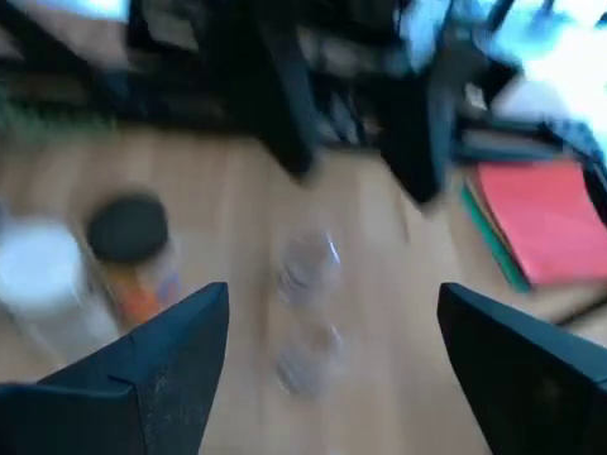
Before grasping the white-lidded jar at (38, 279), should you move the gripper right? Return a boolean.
False
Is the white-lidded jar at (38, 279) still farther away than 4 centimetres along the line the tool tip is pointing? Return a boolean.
True
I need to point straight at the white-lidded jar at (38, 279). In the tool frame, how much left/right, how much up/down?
14.2 centimetres left, 4.1 centimetres down
